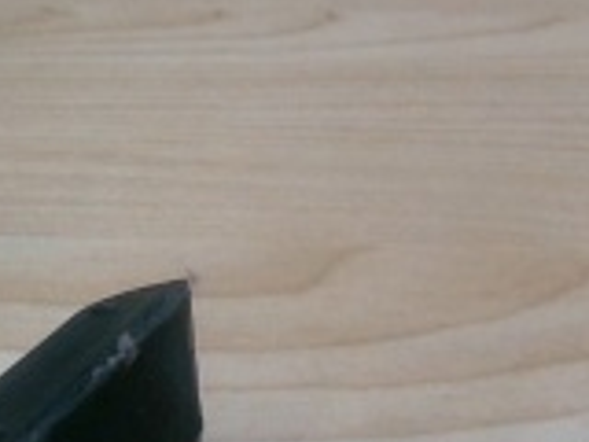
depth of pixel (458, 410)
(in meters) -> Maybe 0.137m.
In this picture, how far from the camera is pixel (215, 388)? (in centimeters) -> 14.7cm, roughly.
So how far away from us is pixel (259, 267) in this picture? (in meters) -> That's 0.169m.
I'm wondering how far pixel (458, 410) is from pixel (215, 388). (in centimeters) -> Estimated: 4.4cm.
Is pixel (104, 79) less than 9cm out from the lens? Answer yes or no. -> No
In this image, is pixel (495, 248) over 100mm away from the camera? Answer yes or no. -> Yes
